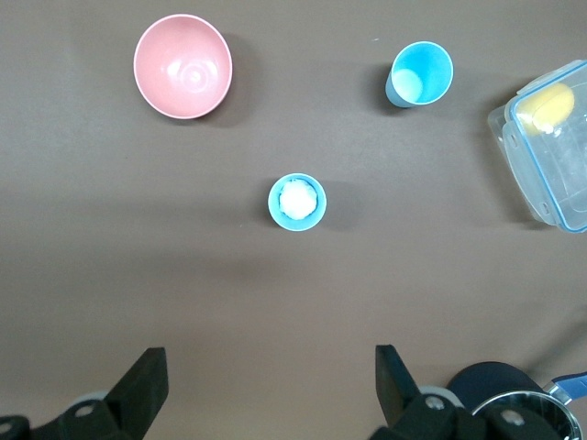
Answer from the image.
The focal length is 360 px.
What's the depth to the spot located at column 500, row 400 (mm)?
Judging by eye, the spot located at column 500, row 400 is 480 mm from the camera.
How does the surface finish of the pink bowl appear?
Smooth and glossy, without any pattern
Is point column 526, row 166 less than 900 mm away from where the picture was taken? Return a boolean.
true
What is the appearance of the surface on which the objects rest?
A plain, smooth grey-brown surface
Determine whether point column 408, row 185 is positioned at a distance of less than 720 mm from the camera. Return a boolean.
true
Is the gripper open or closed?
The gripper is open, with its two dark fingers set wide apart.
